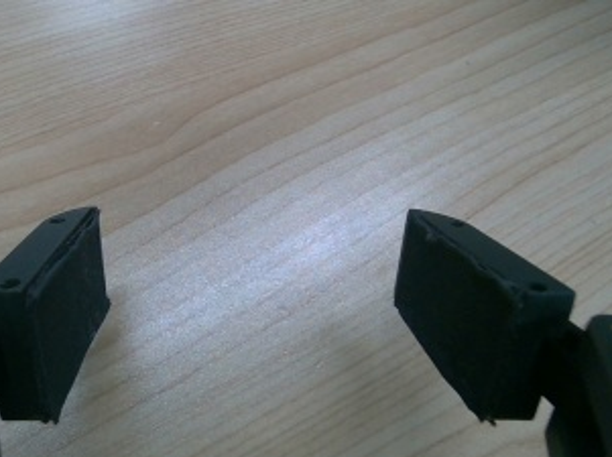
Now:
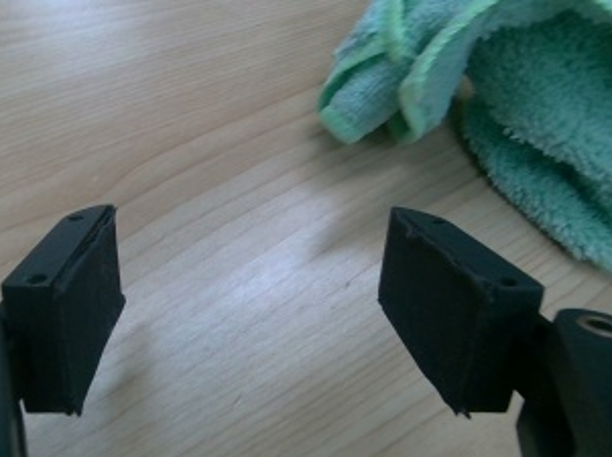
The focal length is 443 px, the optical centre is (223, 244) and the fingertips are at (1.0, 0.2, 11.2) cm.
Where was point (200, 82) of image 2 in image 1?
[265, 26]
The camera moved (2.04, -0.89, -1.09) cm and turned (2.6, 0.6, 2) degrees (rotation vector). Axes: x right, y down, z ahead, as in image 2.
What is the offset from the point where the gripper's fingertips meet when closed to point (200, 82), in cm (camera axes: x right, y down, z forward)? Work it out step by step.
In image 1: (265, 26)
Lens distortion: small
With the camera's turn undone = (265, 26) rotated by (-2.6, -0.6, -2) degrees = (252, 49)
Disparity in x = 252 − 200 = 52 px
Pixels from centre = 252 − 223 = 29 px
Depth = (focal length × move right − pixels from centre × move ahead) / disparity = (443 × 2.04 − 29 × (-1.09)) / 52 = (903.72 − (-31.61)) / 52 = 935.33 / 52 = 18.0 cm
Right of the camera = (x − centre x) × depth / focal length = (200 − 223) × 18.0 / 443 = -0.9 cm
Down from the camera = (y − centre y) × depth / focal length = (82 − 244) × 18.0 / 443 = -6.6 cm
From the fingertips = (right, down, depth) − fingertips = (-0.9, -6.6, 18.0) − (1.0, 0.2, 11.2) = (-1.9, -6.8, 6.8) cm
Between the fingers? no
